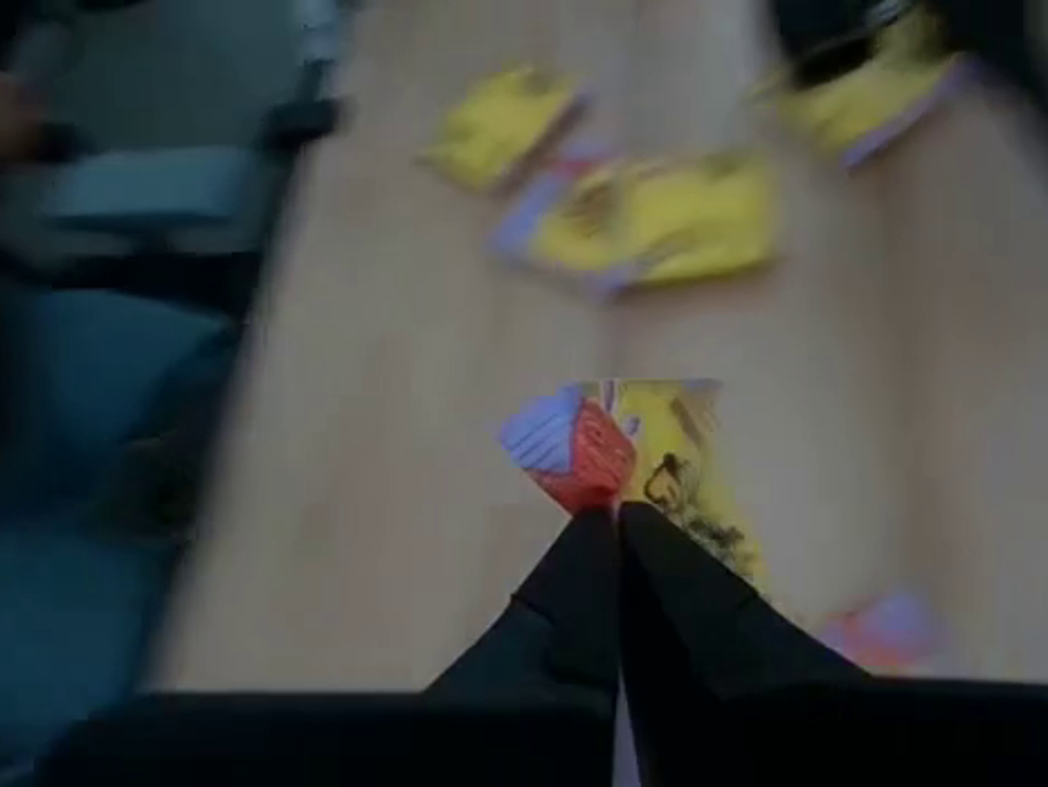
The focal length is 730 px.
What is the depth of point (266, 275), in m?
0.428
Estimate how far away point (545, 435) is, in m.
0.108
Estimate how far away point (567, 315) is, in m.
0.356
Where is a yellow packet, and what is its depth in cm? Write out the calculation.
Location: (516, 109)
Edge pixels: (448, 177), (552, 72)
Apparent span = √((552 − 448)² + (177 − 72)²) = 148 px
Physical span ≈ 8.3 cm
Depth = focal length × physical span / apparent span = 730 × 8.3 / 148 = 40.9 cm
